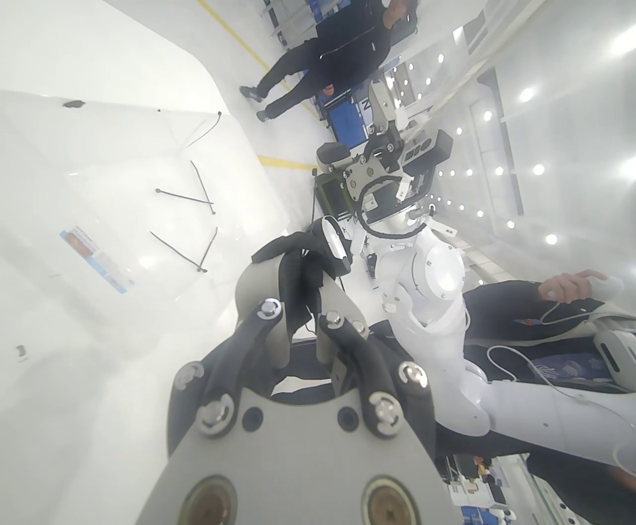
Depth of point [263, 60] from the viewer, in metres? 2.991 m
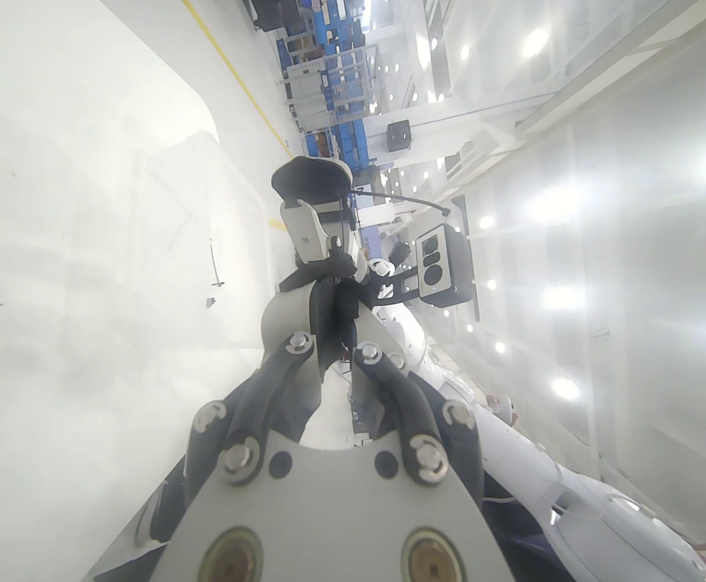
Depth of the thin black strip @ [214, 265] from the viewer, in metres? 0.470 m
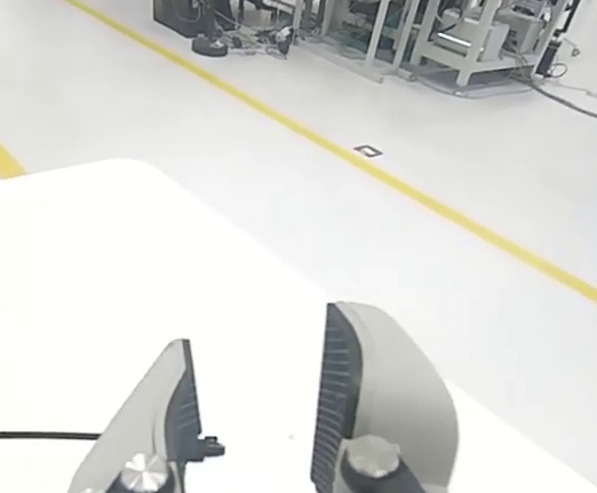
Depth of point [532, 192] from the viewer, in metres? 2.771 m
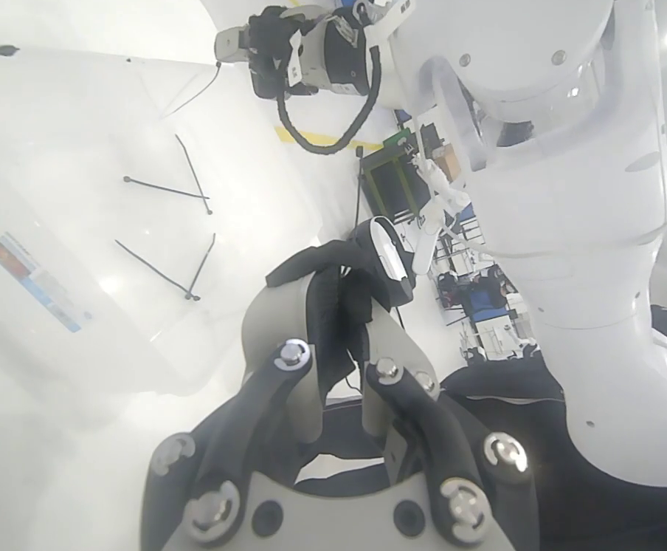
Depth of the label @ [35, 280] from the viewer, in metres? 0.179 m
